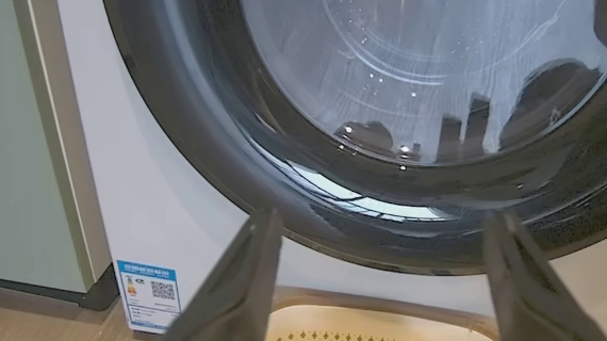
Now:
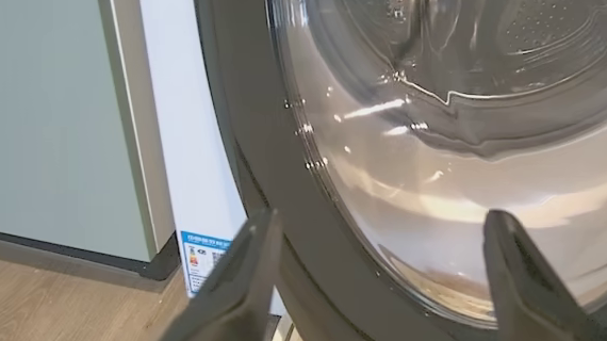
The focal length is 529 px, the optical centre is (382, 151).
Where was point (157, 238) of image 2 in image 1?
[93, 268]
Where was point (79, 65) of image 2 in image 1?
[1, 92]
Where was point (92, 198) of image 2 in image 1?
[21, 229]
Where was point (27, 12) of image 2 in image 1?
out of view
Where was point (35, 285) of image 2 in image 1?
out of view
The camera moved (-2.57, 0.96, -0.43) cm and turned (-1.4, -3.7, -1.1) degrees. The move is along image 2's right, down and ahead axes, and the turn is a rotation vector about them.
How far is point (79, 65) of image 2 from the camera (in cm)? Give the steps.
Same point in image 1: (1, 92)
Lens distortion: too large to triangulate
Depth ≈ 48.8 cm
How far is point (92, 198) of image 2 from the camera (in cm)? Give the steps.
Same point in image 1: (21, 229)
Lens distortion: too large to triangulate
Depth ≈ 58.9 cm
